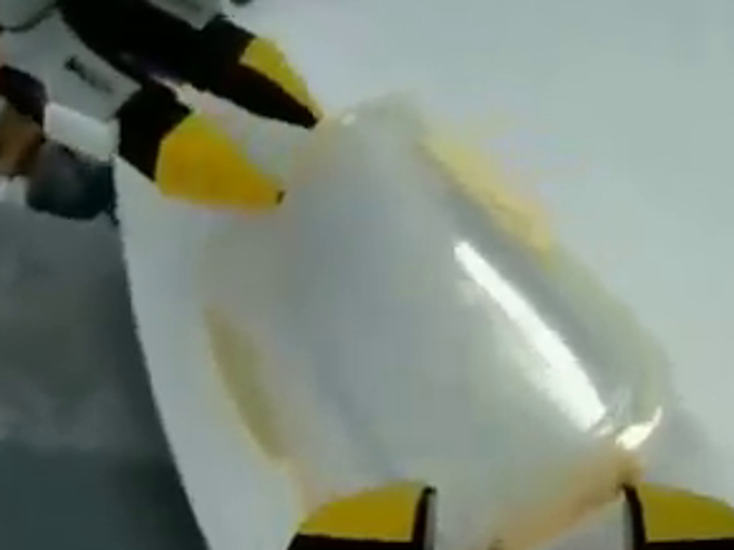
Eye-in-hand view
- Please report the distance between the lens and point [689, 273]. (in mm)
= 187
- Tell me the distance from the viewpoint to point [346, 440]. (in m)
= 0.236
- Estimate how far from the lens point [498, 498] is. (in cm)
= 19.0
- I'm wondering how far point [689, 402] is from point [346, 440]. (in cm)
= 14.7
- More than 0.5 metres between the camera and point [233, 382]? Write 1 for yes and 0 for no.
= 0
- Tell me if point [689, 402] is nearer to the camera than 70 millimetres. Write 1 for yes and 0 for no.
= 0
